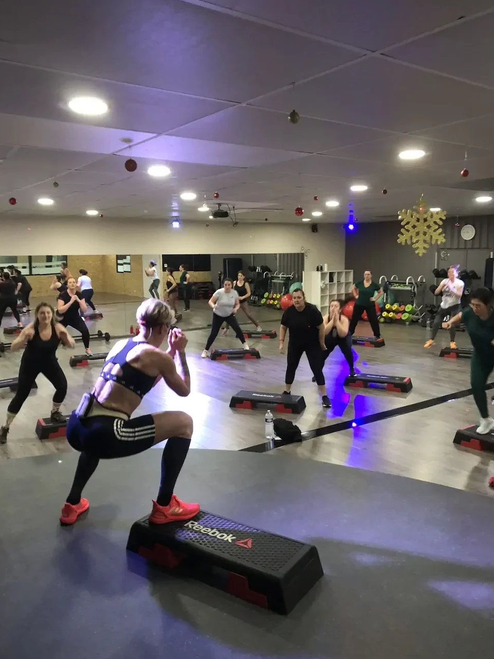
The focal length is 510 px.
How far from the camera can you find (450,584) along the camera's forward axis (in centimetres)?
246

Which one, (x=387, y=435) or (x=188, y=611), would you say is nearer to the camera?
(x=188, y=611)

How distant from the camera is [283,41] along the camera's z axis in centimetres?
210

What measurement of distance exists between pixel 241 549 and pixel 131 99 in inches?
96.2

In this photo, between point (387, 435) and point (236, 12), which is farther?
point (387, 435)

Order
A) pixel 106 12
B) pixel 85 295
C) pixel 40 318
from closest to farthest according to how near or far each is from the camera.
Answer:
pixel 106 12, pixel 40 318, pixel 85 295

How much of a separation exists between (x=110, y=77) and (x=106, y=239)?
354 inches

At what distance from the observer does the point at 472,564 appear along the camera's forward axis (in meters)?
2.62

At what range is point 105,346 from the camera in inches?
379

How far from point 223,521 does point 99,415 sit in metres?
0.91

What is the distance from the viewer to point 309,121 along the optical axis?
11.2 feet

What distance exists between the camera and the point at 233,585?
241cm

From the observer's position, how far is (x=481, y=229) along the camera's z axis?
40.3 feet

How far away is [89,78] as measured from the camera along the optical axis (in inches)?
99.1

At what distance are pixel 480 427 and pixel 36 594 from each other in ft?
12.0

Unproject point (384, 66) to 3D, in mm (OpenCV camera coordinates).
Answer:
(640, -1224, 2395)

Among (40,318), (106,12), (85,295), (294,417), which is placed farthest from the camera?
(85,295)

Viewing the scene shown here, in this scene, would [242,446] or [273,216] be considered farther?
[273,216]

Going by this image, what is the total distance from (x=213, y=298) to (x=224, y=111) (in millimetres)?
5095

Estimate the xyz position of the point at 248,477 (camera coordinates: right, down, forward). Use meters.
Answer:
(0.01, 1.06, 3.68)

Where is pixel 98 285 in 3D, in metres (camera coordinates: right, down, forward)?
(-4.20, -1.24, 14.56)

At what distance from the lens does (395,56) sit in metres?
2.28

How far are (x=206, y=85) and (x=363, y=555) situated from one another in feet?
8.40
